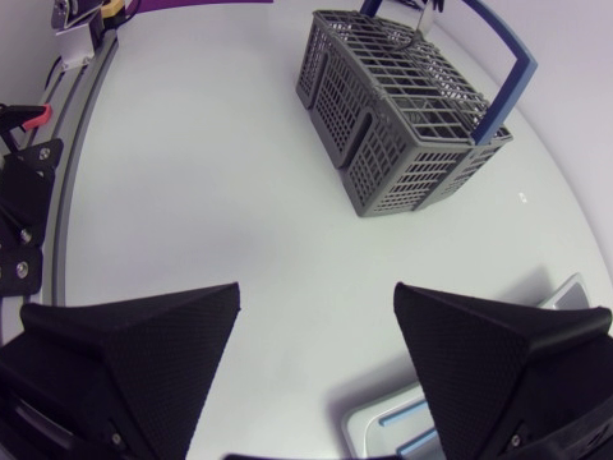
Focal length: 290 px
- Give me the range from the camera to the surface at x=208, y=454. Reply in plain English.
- Seen from the camera, the surface at x=208, y=454 lies at a depth of 16.6 centimetres.
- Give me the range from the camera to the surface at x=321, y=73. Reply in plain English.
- Seen from the camera, the surface at x=321, y=73 lies at a depth of 27.5 centimetres.
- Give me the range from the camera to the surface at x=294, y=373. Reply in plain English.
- Seen from the camera, the surface at x=294, y=373 lies at a depth of 21.2 centimetres.
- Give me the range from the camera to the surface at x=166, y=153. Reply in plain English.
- Seen from the camera, the surface at x=166, y=153 lies at a depth of 27.7 centimetres.
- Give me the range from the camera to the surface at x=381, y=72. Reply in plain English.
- Seen from the camera, the surface at x=381, y=72 lies at a depth of 22.1 centimetres.
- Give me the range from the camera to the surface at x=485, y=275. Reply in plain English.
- Seen from the camera, the surface at x=485, y=275 lies at a depth of 29.3 centimetres.
